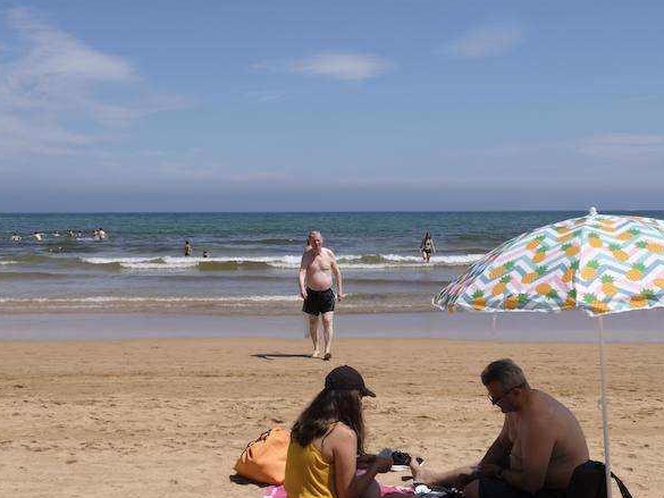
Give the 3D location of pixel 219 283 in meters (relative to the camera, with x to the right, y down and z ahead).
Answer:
(-3.35, 1.03, 24.08)

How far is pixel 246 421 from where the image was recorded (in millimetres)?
7449

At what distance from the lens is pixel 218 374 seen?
9.76 m

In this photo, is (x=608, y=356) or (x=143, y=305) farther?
(x=143, y=305)

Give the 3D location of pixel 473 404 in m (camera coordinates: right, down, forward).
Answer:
(1.44, 1.58, 8.04)

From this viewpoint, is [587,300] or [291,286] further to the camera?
[291,286]

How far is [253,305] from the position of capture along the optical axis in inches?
710

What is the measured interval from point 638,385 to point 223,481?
5334 millimetres

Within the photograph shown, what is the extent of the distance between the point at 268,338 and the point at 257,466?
7552 millimetres

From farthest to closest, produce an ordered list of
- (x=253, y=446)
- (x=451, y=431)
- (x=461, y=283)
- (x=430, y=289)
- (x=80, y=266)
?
(x=80, y=266) > (x=430, y=289) > (x=451, y=431) > (x=253, y=446) > (x=461, y=283)

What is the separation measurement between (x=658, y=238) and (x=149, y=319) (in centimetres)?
1316

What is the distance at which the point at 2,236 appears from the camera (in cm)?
5332

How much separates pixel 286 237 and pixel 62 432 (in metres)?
46.7

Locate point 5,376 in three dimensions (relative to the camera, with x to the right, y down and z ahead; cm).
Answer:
(-393, 153, 975)

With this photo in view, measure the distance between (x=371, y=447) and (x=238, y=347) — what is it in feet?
18.5

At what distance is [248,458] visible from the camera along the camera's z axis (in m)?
5.67

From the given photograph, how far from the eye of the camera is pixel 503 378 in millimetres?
4231

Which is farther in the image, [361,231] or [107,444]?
[361,231]

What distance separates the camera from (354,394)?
4284 millimetres

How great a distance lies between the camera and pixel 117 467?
5.96 metres

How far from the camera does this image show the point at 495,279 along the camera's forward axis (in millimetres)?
3896

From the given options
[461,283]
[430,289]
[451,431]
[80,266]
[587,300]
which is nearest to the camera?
[587,300]

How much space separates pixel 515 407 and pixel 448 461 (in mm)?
1943
